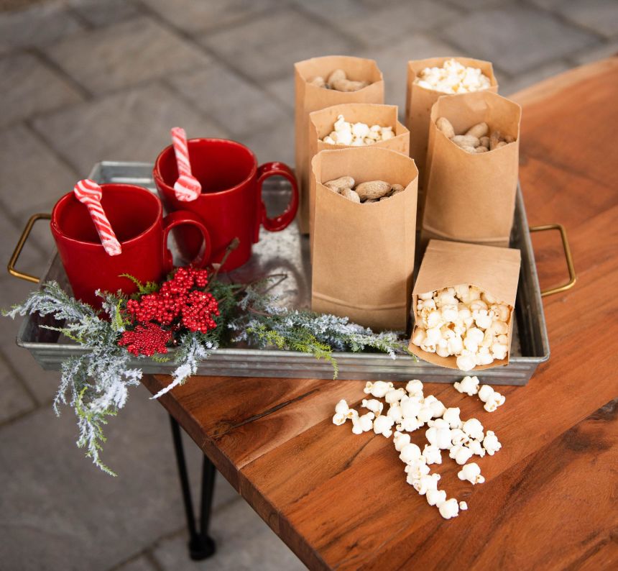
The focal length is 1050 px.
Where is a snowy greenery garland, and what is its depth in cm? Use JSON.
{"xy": [233, 325], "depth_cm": 85.1}
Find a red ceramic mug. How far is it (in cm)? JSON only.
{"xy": [130, 234], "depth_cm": 90.0}
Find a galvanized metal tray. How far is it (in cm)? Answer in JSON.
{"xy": [297, 295], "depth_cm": 92.5}
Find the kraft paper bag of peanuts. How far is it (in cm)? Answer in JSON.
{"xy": [364, 239], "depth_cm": 81.4}
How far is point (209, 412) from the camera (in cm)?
82.6
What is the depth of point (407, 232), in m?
0.824
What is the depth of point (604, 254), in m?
0.975
